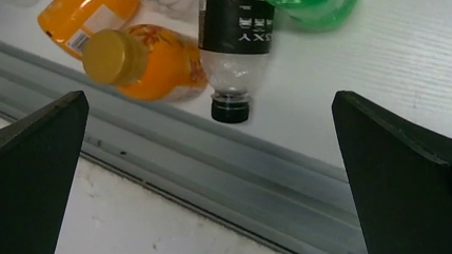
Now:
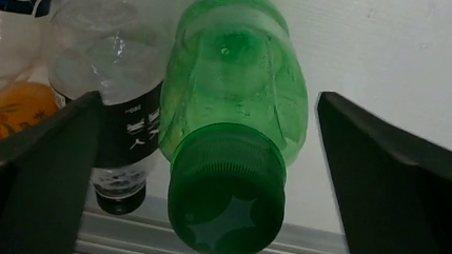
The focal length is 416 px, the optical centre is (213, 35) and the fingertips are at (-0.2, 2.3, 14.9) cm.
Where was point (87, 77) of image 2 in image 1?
out of view
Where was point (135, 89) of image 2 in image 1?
out of view
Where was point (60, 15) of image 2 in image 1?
out of view
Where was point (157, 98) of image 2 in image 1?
[263, 11]
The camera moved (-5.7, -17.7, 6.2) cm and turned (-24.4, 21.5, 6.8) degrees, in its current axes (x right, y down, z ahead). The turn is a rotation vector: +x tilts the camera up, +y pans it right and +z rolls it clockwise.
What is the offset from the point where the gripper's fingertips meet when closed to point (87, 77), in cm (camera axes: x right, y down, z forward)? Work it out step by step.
In image 1: out of view, so can't triangulate
Estimated depth: about 19.1 cm
Right of the camera = (x - centre x) * depth / focal length = (87 - 213) * 19.1 / 416 = -5.8 cm
Down from the camera = (y - centre y) * depth / focal length = (77 - 35) * 19.1 / 416 = 1.9 cm
From the fingertips = (right, down, depth) - fingertips = (-5.8, 1.9, 19.1) - (-0.2, 2.3, 14.9) = (-5.6, -0.4, 4.2) cm
Between the fingers? no
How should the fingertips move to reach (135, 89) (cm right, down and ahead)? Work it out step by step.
In image 1: out of view, so can't triangulate
Estimated depth: about 19.7 cm
Right of the camera = (x - centre x) * depth / focal length = (135 - 213) * 19.7 / 416 = -3.7 cm
Down from the camera = (y - centre y) * depth / focal length = (89 - 35) * 19.7 / 416 = 2.6 cm
From the fingertips = (right, down, depth) - fingertips = (-3.7, 2.6, 19.7) - (-0.2, 2.3, 14.9) = (-3.5, 0.3, 4.8) cm
Between the fingers? no
